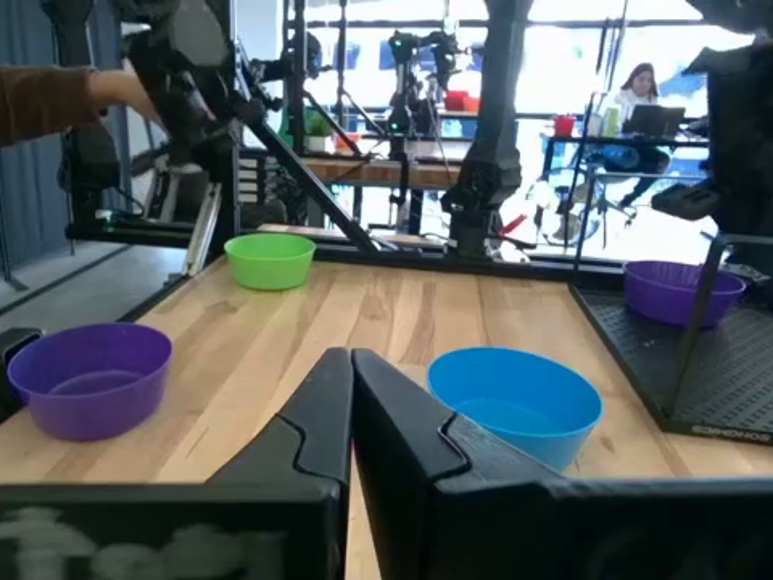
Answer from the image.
- Dragging the purple bowl at (86, 376) to the right in the image: toward the centre or away from the centre?
- toward the centre
- Splitting the image down the middle, would the right piece hold less or more of the purple bowl at (86, 376) than the left piece?
- less
